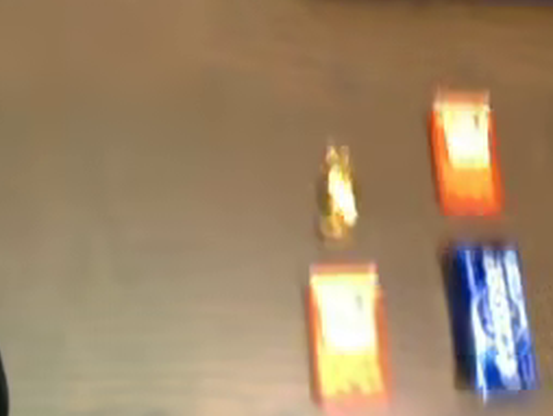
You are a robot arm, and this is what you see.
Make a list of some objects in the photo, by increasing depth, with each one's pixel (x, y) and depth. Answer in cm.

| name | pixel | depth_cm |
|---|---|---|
| blue snack packet | [488, 314] | 38.6 |
| orange snack packet | [345, 299] | 38.7 |
| gold wrapped candy | [338, 197] | 41.0 |
| orange snack packet | [462, 127] | 44.5 |

